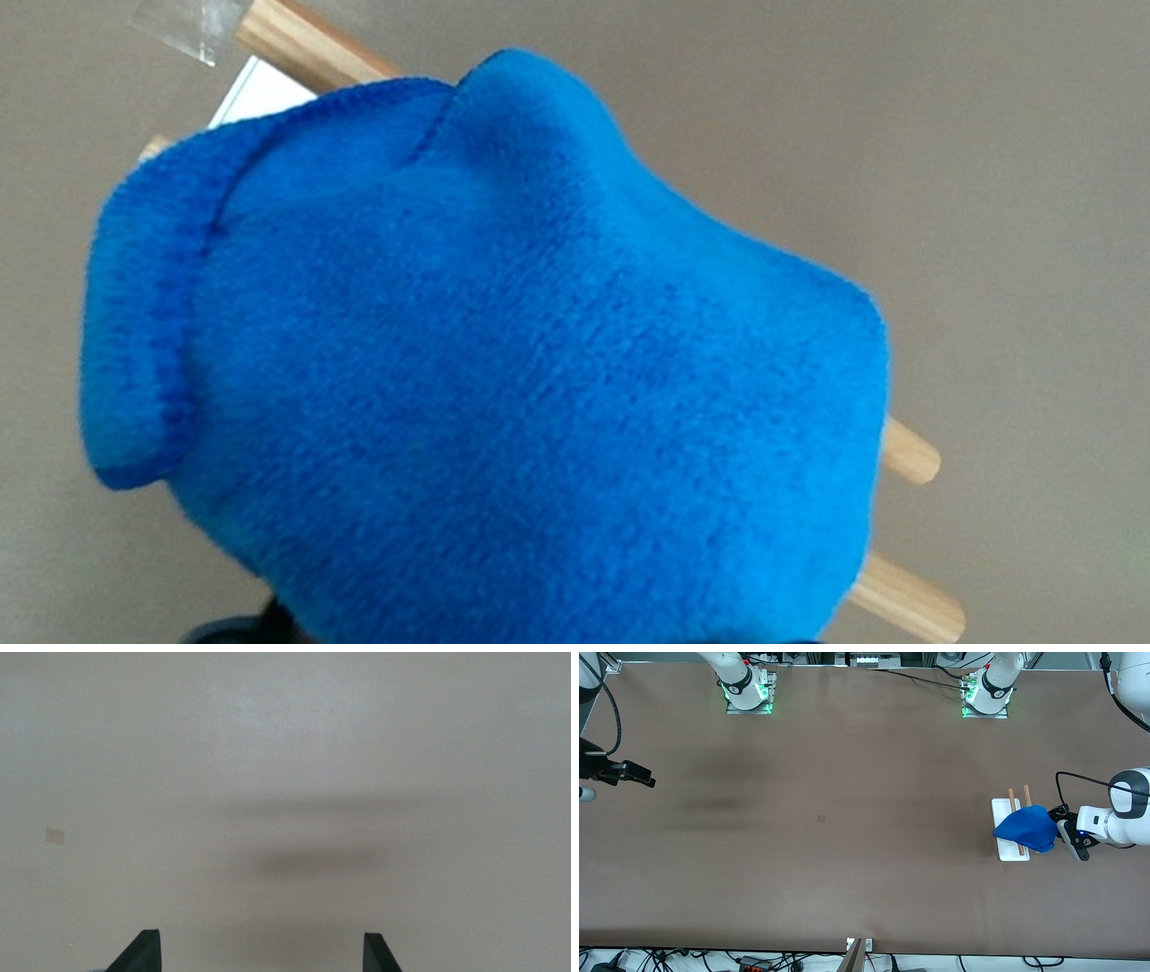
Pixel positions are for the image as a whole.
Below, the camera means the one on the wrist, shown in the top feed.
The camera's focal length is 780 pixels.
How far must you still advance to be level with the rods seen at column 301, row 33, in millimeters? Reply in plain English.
Along the tool axis, the rods seen at column 301, row 33 sits beyond the tool tip by 8 mm.

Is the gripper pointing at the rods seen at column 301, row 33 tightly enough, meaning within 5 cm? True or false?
false

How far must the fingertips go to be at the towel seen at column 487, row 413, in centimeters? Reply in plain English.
The gap from the gripper tips to the towel seen at column 487, row 413 is around 7.1 cm.

